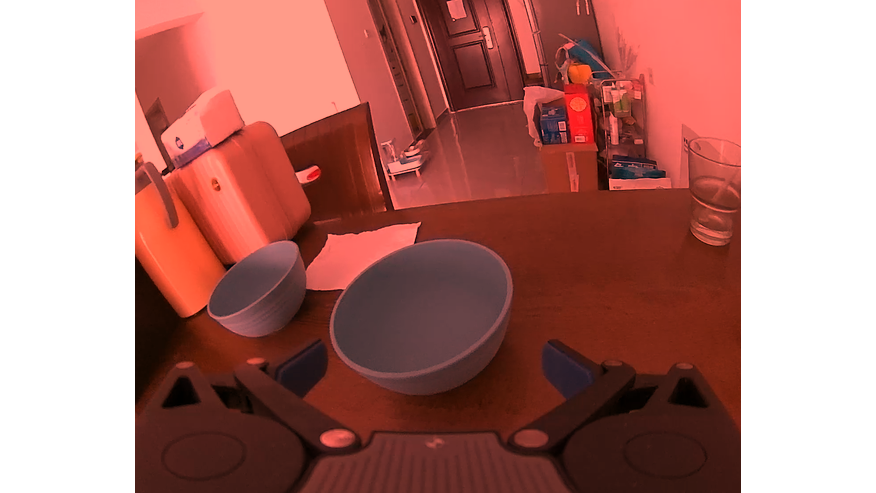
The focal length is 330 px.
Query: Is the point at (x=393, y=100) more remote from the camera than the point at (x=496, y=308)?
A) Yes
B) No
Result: A
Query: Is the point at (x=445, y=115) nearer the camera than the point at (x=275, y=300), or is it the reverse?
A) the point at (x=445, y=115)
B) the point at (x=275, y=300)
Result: B
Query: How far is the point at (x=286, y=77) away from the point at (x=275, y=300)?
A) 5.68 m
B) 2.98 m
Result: B
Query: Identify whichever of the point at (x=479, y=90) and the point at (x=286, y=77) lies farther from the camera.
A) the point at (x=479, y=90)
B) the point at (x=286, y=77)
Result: A
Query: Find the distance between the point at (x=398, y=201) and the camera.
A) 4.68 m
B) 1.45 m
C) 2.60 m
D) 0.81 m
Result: C
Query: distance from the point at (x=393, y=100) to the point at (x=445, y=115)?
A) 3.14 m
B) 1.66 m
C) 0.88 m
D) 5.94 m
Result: B
